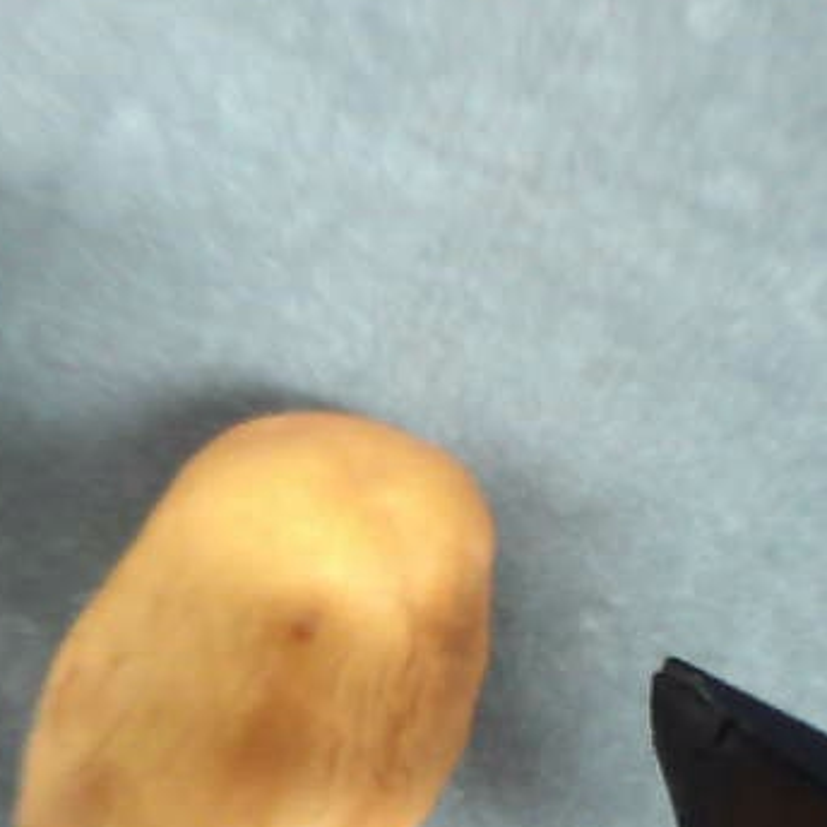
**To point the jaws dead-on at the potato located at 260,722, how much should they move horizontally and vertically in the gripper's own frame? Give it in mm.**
4mm left / 8mm down.

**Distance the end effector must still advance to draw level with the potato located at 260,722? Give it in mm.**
7mm.

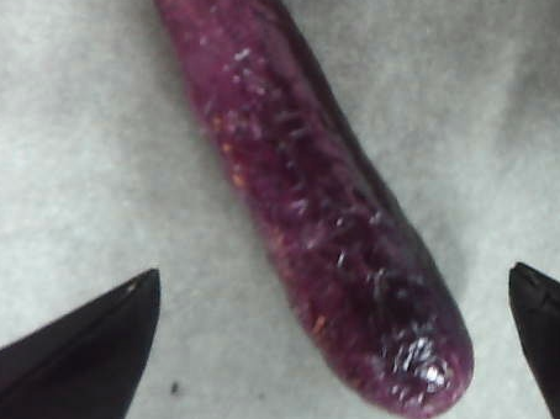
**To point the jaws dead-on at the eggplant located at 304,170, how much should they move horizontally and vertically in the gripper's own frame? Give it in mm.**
8mm left / 22mm up.

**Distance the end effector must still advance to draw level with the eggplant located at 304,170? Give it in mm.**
19mm.

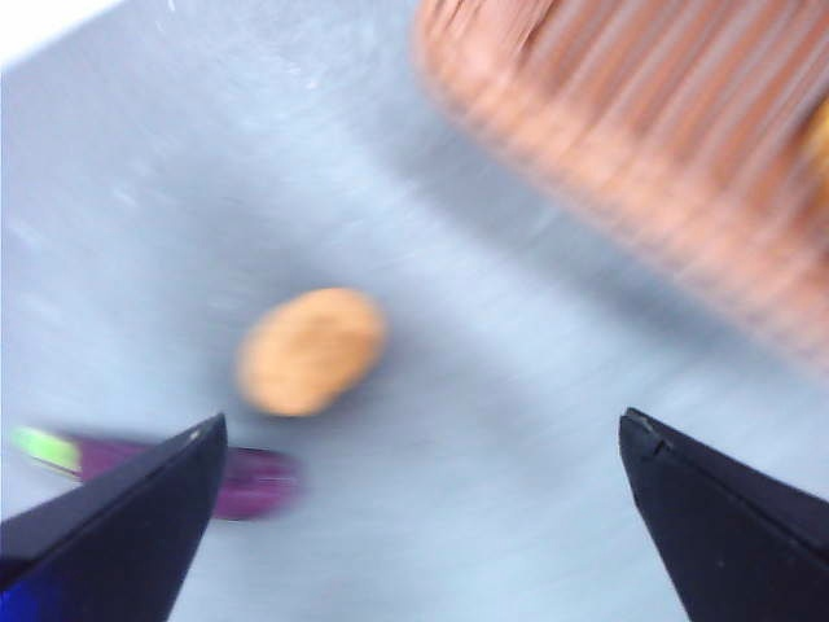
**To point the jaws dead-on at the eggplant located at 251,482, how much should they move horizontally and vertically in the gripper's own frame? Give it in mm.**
97mm left / 136mm down.

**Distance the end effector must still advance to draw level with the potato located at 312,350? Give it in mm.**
204mm.

